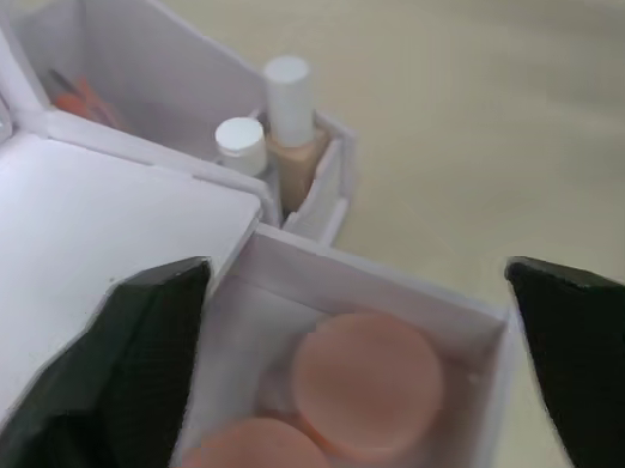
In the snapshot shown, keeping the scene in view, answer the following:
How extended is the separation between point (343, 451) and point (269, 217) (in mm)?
93

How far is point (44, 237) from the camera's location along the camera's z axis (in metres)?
0.183

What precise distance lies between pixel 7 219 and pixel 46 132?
0.046 m

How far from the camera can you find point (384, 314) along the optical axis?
0.611ft

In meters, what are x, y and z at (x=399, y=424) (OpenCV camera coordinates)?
(0.029, 0.064, 0.158)

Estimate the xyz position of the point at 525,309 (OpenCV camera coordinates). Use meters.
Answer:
(0.042, 0.015, 0.094)

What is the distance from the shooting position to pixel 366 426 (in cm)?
15.7

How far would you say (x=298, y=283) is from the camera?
7.83 inches

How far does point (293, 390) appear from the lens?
0.167 m

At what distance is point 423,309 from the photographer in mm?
175

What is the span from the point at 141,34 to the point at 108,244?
16.9 centimetres

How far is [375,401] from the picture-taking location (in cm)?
16.3

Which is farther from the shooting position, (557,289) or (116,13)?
(116,13)

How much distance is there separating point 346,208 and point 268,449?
0.199 m

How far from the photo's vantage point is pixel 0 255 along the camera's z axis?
177mm

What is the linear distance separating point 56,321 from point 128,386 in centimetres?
11.4

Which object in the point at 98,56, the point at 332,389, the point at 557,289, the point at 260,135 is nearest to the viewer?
the point at 557,289

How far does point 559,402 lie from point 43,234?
0.184 meters

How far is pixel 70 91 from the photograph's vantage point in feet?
0.950

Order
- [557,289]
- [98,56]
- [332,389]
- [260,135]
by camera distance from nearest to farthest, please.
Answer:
[557,289] < [332,389] < [260,135] < [98,56]

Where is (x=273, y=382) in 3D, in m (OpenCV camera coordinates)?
(-0.016, 0.058, 0.184)

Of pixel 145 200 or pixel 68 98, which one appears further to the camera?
pixel 68 98

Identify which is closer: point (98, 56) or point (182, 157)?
point (182, 157)
